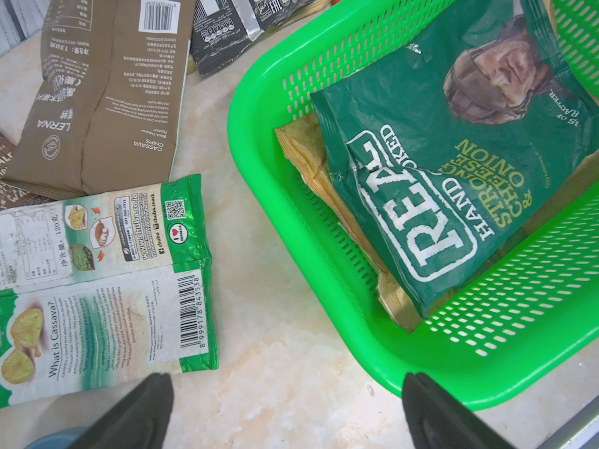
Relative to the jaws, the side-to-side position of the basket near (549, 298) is 0.181 metres right.
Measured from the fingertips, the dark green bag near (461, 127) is 0.243 metres away.
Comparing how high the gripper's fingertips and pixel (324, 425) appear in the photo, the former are higher.
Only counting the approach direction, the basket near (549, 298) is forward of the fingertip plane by 0.070 metres.
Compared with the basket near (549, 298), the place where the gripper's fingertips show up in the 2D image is lower.
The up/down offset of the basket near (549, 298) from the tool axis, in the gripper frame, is 0.023 metres down.
